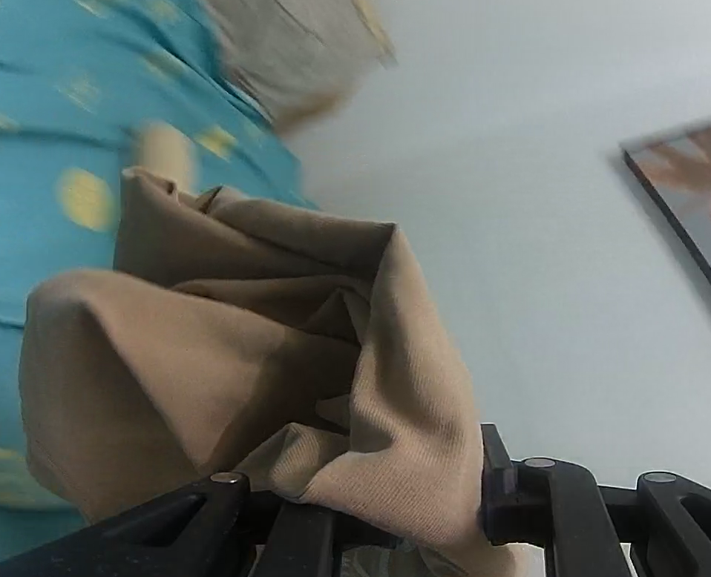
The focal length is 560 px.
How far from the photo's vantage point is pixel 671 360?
81.1 cm

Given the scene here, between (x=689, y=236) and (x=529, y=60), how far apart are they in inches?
27.82

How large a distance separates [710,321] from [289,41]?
1.021 meters

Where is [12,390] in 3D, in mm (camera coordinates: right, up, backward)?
(-309, -85, -416)

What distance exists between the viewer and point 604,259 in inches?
39.87

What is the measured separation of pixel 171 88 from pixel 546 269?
0.786m

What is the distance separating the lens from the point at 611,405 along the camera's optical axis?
81.1 centimetres

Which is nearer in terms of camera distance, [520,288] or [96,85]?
[96,85]

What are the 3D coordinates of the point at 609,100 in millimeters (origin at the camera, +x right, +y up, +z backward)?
(681, 528, -1341)

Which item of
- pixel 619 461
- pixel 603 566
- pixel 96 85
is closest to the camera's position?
pixel 603 566

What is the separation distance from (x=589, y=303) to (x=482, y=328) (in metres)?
0.211

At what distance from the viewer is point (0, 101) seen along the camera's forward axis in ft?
1.521

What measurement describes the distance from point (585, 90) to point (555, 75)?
0.346ft

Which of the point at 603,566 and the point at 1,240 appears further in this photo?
the point at 1,240

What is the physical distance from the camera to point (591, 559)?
0.211 feet

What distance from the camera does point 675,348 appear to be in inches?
32.27

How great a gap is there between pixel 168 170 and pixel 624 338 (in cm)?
77.9

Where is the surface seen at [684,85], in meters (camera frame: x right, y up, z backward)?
(0.890, 0.582, -1.262)

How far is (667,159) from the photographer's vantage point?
3.565ft

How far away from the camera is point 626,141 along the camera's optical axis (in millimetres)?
1211

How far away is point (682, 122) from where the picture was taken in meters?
1.173

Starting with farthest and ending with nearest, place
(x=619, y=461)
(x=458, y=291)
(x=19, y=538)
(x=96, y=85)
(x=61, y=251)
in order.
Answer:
(x=458, y=291)
(x=619, y=461)
(x=96, y=85)
(x=61, y=251)
(x=19, y=538)

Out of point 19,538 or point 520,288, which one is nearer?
point 19,538
